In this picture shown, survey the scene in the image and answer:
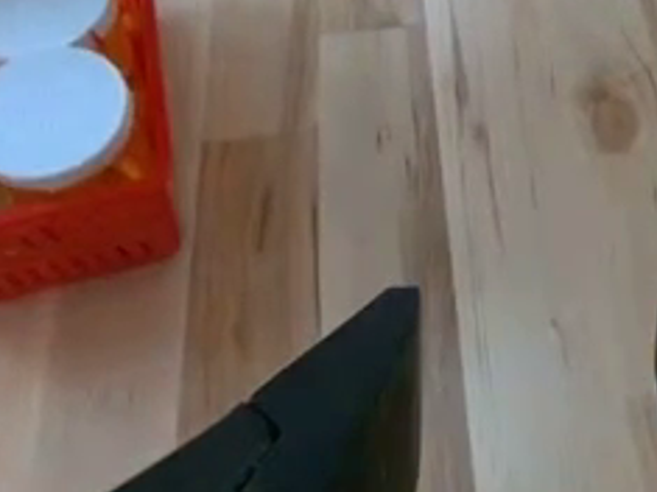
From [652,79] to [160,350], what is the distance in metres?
0.201

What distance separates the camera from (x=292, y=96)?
1.156 feet

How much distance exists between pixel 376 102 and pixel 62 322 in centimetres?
13.4

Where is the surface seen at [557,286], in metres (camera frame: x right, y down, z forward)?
(0.075, 0.013, 0.290)

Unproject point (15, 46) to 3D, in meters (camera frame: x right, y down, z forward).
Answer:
(-0.094, -0.061, 0.288)

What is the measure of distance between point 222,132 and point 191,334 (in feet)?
0.273

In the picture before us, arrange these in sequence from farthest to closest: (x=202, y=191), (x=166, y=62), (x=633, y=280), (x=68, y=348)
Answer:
(x=166, y=62), (x=202, y=191), (x=68, y=348), (x=633, y=280)

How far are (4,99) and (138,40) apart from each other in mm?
51

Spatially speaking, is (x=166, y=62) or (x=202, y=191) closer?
(x=202, y=191)

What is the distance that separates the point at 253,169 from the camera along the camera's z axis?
1.102 feet

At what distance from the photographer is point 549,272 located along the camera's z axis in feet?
0.964

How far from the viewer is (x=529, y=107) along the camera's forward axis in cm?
33.1

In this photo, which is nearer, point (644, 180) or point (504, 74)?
point (644, 180)

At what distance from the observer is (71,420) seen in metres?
0.296

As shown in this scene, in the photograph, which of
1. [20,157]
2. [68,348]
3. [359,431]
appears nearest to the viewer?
[359,431]

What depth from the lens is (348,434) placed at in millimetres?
71

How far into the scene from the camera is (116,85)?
27.2 centimetres

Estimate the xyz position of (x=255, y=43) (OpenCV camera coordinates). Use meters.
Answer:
(-0.028, -0.082, 0.370)

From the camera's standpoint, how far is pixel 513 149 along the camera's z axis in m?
0.322

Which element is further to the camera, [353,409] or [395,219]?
[395,219]

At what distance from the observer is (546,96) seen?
13.09 inches

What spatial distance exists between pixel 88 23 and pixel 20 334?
103mm

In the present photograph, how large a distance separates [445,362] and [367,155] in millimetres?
87
